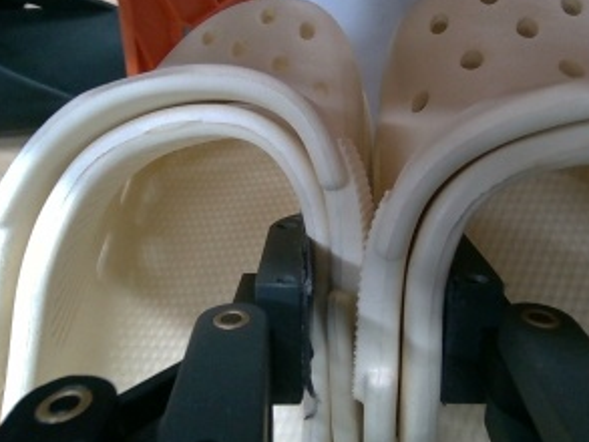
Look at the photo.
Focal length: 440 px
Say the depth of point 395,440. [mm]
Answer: It's 83 millimetres away.
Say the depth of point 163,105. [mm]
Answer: It's 100 millimetres away.
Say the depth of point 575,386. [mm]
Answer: It's 53 millimetres away.
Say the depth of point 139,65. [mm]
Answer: It's 173 millimetres away.
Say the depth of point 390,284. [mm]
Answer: It's 76 millimetres away.
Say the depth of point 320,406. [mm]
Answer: It's 92 millimetres away.
